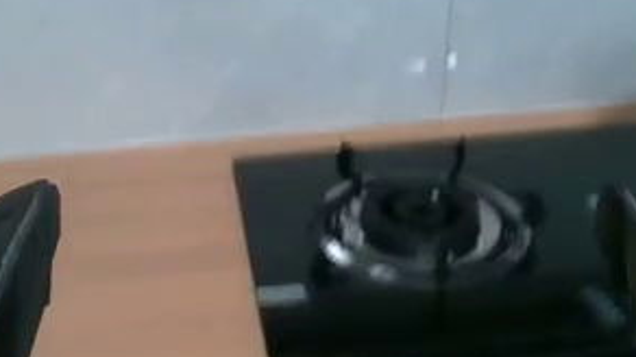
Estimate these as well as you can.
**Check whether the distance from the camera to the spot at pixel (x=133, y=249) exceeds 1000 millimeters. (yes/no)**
no

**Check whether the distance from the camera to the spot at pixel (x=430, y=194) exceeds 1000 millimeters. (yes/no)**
no

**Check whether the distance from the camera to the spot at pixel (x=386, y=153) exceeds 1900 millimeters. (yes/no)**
no

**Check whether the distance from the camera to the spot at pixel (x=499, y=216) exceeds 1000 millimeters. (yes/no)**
no

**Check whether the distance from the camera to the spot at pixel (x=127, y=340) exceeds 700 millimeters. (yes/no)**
no

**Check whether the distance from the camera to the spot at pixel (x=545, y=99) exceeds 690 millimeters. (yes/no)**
yes

